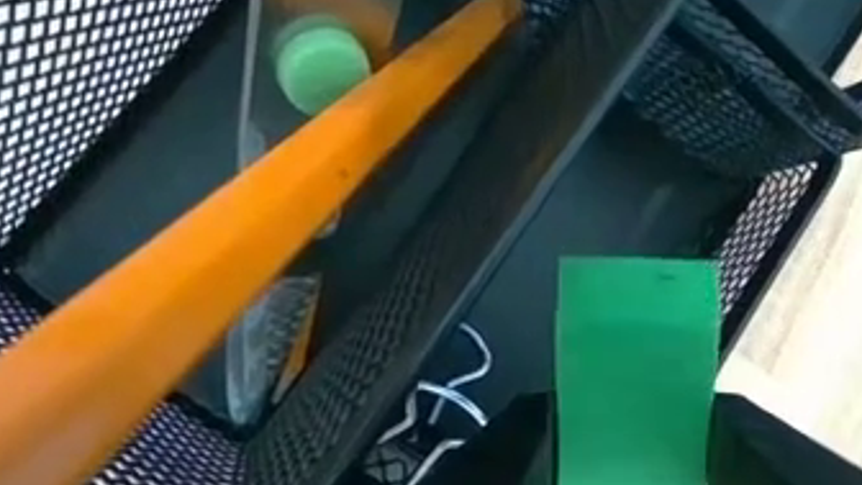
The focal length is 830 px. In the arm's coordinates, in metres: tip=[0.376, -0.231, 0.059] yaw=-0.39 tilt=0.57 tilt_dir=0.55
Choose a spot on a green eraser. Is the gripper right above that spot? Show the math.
Green eraser: pixel (627, 483)
Going straight down, the gripper lands at: (604, 433)
Gap right in the image ≈ -0.001 m
Gap up in the image ≈ -0.006 m
Image right, in the arm's axes = (cos(yaw), sin(yaw)) = (cos(-0.39), sin(-0.39)) = (0.925, -0.380)
Image up, in the arm's axes = (-sin(yaw), cos(yaw)) = (0.380, 0.925)
Move = gap right × image right + gap up × image up = -0.001 × (0.925, -0.380) + (-0.006) × (0.380, 0.925) = (-0.003, -0.005) m
Target = tip + move = (0.376, -0.231) + (-0.003, -0.005) = (0.373, -0.236) m
Length of the move = √((-0.003)² + (-0.005)²) = 0.006 m
Lined up (within 0.02 m)? 0.006 < 0.02, so yes
